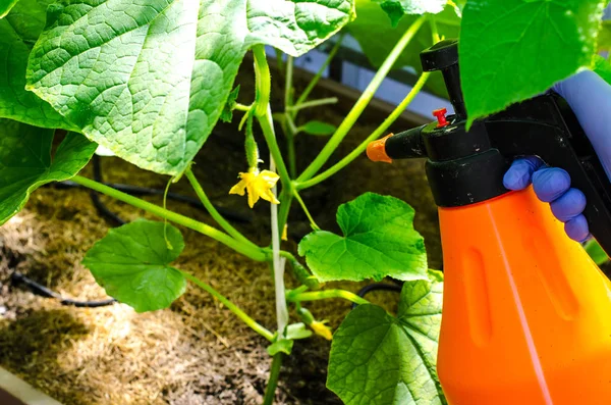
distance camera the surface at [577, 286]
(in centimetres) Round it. 84 centimetres
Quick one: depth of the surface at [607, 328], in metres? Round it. 0.83 metres
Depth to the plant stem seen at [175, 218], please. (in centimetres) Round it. 102 centimetres
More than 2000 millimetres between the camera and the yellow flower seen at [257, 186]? No
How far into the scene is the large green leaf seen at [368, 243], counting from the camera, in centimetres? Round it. 100 centimetres
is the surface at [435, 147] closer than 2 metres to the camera Yes
